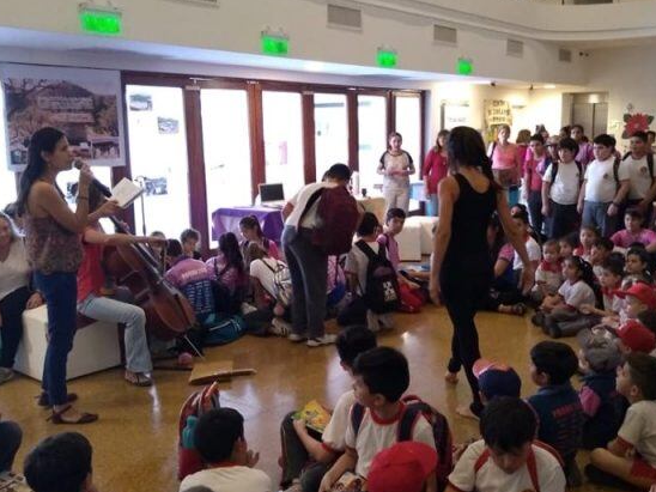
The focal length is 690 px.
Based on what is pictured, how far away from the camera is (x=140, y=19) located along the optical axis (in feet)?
18.4

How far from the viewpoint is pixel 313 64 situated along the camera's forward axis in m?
7.50

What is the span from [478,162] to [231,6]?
3596 mm

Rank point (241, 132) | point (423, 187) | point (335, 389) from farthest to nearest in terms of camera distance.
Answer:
point (423, 187), point (241, 132), point (335, 389)

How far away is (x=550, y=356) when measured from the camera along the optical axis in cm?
288

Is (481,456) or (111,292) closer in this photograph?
(481,456)

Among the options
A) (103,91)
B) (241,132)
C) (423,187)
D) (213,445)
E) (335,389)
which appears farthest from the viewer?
(423,187)

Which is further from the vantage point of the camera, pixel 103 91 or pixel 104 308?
pixel 103 91

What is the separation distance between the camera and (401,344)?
5.35 meters

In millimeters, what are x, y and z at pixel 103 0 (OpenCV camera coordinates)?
(-1679, -1840, 5305)

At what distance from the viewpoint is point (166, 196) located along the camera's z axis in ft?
25.9

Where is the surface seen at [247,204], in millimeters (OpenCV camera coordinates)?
(-1000, -520, 8648)

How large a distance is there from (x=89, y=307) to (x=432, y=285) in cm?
228

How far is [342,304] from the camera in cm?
584

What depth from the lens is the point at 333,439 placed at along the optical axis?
9.00 feet

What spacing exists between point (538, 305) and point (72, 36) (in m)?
4.45

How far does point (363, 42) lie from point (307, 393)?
4.62 metres

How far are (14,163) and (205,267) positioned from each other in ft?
6.92

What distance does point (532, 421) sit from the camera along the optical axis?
2.23 metres

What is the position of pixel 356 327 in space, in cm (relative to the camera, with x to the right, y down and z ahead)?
(13, 38, 323)

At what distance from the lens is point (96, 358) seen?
4876 millimetres

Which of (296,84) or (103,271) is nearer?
(103,271)

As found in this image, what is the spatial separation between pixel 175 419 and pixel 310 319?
5.01 feet
